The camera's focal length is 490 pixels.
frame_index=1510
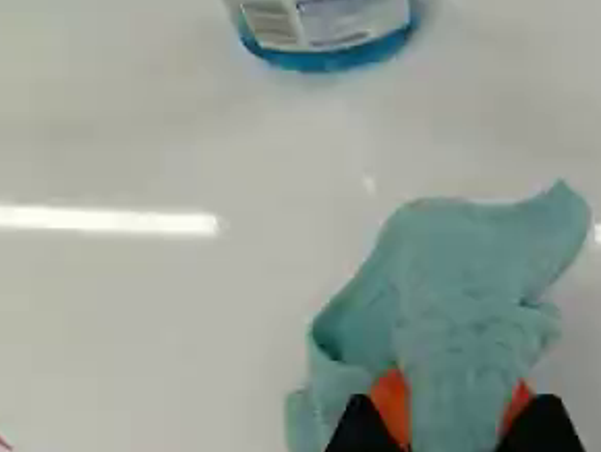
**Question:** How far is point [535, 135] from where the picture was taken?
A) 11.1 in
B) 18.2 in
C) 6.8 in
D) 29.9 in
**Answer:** A)

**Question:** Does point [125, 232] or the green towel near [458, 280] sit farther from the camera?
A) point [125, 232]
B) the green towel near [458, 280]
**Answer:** A)

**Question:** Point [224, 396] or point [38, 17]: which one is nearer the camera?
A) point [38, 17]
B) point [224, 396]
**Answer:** B)

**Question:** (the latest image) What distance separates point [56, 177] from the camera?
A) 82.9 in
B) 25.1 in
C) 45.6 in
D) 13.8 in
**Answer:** D)

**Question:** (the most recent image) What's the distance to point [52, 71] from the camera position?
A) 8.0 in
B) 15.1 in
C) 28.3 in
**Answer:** B)

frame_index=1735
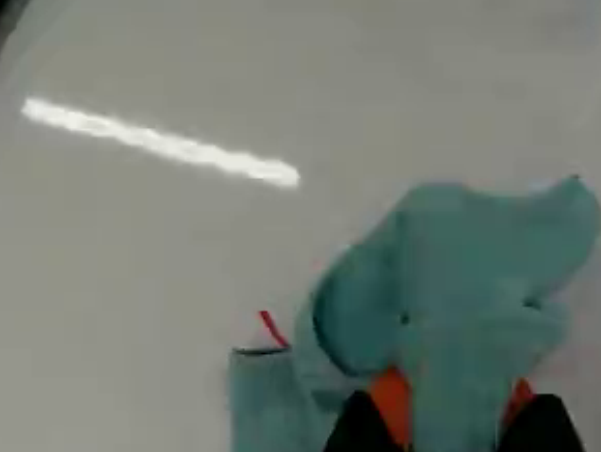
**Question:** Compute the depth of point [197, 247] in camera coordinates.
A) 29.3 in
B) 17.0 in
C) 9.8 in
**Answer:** C)

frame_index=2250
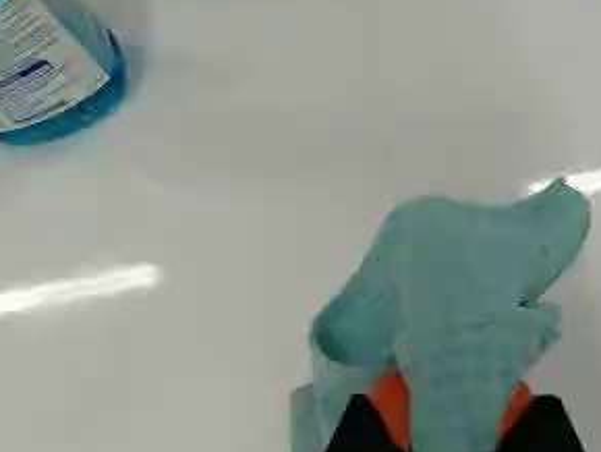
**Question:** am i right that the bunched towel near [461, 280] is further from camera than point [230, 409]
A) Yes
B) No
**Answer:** B)

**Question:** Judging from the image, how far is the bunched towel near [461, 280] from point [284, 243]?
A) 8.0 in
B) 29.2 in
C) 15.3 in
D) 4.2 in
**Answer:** A)

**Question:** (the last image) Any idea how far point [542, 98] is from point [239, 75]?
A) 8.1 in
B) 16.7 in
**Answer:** A)

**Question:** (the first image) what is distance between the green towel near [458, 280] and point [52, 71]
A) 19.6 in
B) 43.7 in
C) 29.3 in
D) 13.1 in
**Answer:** D)

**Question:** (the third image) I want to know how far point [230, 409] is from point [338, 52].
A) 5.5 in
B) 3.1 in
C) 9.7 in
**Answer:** C)

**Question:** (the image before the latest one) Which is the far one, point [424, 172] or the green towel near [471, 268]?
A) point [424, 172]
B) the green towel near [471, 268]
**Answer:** A)

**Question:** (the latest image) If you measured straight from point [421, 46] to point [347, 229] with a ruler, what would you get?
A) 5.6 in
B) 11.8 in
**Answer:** A)

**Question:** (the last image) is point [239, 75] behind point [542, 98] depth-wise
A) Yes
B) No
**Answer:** A)

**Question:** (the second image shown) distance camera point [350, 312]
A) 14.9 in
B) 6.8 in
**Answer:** B)

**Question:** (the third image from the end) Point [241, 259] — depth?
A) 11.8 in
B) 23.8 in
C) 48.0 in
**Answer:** A)

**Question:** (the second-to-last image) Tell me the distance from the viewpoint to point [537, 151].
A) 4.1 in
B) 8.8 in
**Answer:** B)

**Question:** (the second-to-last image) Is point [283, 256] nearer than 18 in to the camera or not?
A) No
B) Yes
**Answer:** B)

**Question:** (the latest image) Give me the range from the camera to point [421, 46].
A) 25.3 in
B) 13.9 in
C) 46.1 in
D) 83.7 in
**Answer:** B)

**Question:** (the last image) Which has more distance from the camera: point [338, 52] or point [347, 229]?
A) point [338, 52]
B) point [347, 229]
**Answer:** A)

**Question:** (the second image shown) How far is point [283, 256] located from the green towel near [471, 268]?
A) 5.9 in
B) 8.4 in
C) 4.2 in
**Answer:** C)

